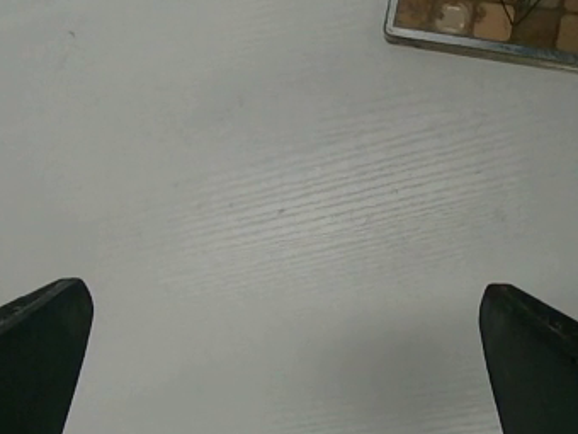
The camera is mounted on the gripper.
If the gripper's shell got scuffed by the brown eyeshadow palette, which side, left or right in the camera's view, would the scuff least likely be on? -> left
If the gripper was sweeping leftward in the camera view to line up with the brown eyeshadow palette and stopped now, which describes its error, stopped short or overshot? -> overshot
